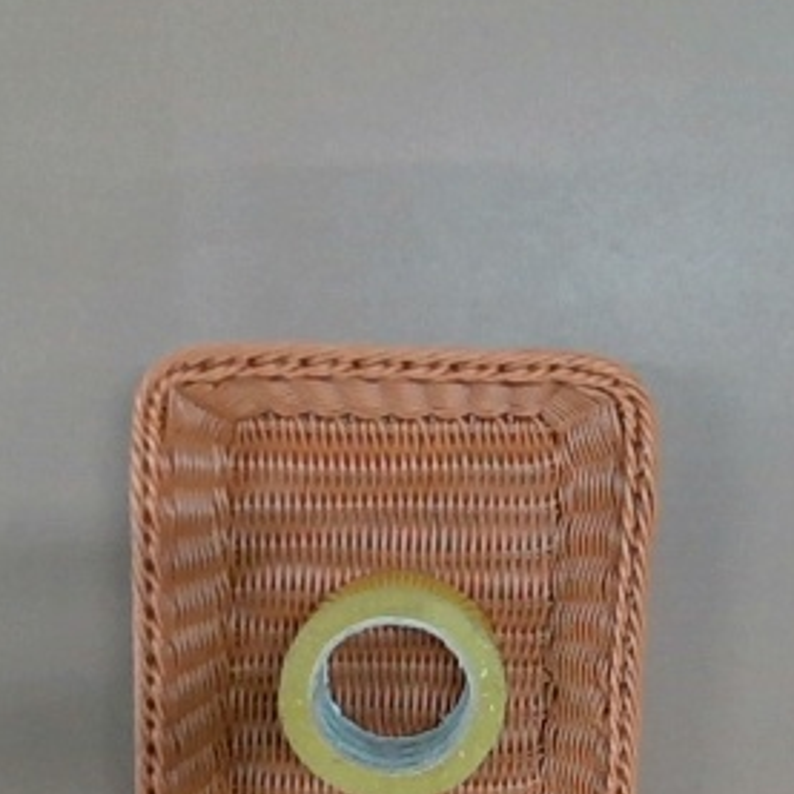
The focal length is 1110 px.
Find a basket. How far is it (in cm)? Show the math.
Pixel: (299, 471)
Edges: (138, 682), (636, 695)
Apparent size = sqrt((636 - 138)^2 + (695 - 682)^2) = 498 px
Real size: about 23.9 cm
Distance = focal length * real size / apparent size = 1110 * 23.9 / 498 = 53.3 cm
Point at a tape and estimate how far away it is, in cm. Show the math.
Pixel: (382, 769)
Edges: (279, 687), (505, 687)
Apparent size = 505 - 279 = 226 px
Real size: about 10.9 cm
Distance = focal length * real size / apparent size = 1110 * 10.9 / 226 = 53.5 cm
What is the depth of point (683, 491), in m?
0.573
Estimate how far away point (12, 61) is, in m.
0.537
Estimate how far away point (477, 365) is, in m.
0.506
